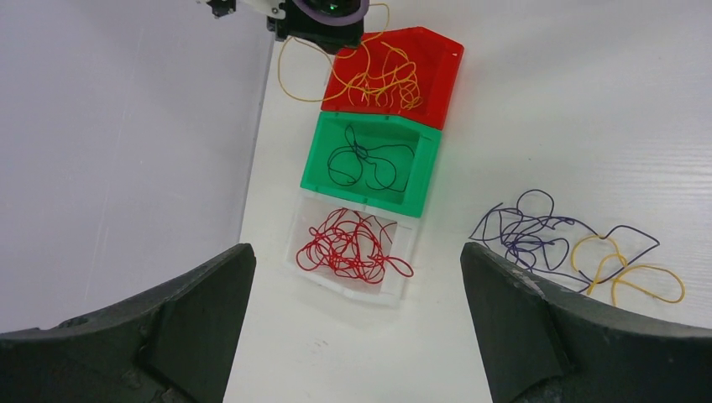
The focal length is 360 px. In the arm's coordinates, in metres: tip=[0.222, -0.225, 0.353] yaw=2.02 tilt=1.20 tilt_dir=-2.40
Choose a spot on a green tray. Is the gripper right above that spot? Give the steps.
Green tray: at (374, 150)
Where the gripper would land: (533, 270)
Offset right in the image ~ -0.207 m
Offset up in the image ~ 0.190 m
Image right, in the arm's axes = (cos(yaw), sin(yaw)) = (cos(2.02), sin(2.02)) = (-0.434, 0.901)
Image up, in the arm's axes = (-sin(yaw), cos(yaw)) = (-0.901, -0.434)
Move = offset right * image right + offset up * image up = -0.207 * (-0.434, 0.901) + 0.190 * (-0.901, -0.434) = (-0.081, -0.269) m
New position = tip + move = (0.222, -0.225) + (-0.081, -0.269) = (0.141, -0.494) m
Length of the move = sqrt((-0.081)**2 + (-0.269)**2) = 0.281 m
Lined up (within 0.02 m)? 0.281 >= 0.02, so no
